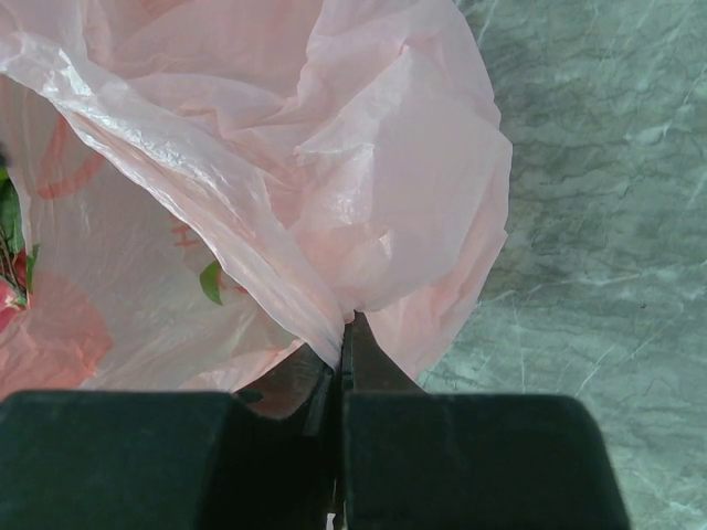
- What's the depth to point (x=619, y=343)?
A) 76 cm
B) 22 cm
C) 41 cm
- B) 22 cm
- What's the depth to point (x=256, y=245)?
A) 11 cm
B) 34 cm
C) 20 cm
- A) 11 cm
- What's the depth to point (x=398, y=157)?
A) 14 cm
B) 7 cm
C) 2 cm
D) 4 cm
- A) 14 cm
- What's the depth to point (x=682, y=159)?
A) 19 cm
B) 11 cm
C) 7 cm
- A) 19 cm
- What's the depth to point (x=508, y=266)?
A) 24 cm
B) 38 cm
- A) 24 cm
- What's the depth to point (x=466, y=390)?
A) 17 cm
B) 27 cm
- B) 27 cm
